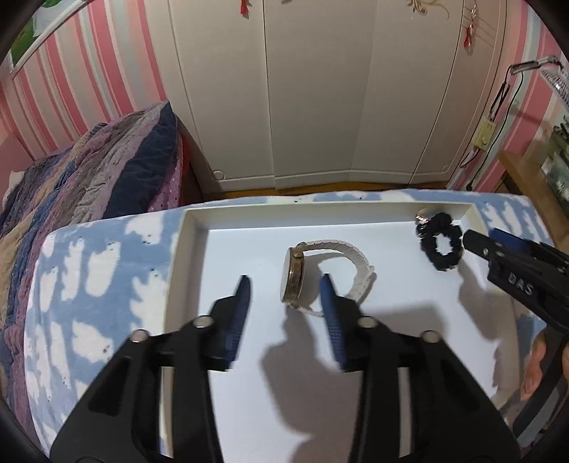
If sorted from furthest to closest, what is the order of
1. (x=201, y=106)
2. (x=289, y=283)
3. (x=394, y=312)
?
(x=201, y=106) → (x=394, y=312) → (x=289, y=283)

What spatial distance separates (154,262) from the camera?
0.628 feet

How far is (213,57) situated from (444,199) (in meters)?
0.796

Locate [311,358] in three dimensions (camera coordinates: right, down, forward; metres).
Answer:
(0.021, 0.103, 0.149)

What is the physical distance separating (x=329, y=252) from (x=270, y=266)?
0.056 meters

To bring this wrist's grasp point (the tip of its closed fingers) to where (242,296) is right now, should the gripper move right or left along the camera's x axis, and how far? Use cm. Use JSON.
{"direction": "left", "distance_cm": 2.0}

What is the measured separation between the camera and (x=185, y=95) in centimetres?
67.4

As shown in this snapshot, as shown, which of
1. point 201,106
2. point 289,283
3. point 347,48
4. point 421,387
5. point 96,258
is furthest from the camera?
point 201,106

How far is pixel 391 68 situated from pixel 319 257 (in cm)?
87.4

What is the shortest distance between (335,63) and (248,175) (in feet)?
2.177

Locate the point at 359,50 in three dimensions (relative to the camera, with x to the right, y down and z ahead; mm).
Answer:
(277, -649, 575)

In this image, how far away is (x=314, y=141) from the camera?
0.928 metres

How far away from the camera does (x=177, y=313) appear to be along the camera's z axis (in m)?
0.151

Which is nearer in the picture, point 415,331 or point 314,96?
point 415,331

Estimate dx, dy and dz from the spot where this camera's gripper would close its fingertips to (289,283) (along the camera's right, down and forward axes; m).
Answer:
(0.004, 0.003, 0.015)

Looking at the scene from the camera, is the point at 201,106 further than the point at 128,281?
Yes

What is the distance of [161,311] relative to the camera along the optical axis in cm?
16.6

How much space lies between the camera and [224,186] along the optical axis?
110.1cm

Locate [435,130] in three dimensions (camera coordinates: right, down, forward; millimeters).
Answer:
(774, -494, 844)

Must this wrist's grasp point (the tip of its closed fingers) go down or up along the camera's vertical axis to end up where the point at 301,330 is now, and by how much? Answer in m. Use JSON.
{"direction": "down", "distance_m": 0.048}

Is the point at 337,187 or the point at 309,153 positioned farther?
the point at 337,187

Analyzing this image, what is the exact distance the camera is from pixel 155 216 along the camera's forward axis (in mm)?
221

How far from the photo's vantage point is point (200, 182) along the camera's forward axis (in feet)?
3.463

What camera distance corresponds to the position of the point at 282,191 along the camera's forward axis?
116.2 centimetres

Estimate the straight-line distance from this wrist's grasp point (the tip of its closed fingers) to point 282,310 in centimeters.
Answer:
5.3

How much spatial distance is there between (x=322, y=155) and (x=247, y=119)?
39.0 centimetres

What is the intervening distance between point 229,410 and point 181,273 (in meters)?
0.122
